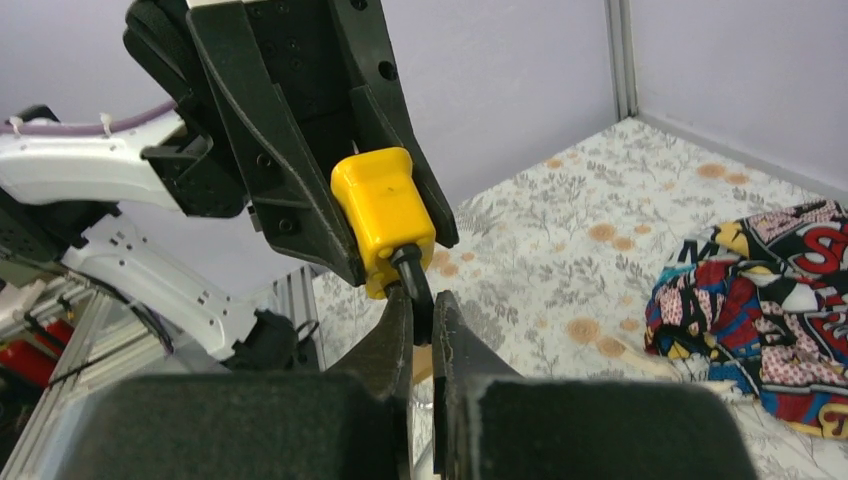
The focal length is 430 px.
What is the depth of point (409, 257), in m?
0.128
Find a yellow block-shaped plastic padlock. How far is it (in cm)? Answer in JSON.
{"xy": [372, 185], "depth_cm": 13.4}
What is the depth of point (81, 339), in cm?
97.1
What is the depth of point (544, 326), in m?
0.561
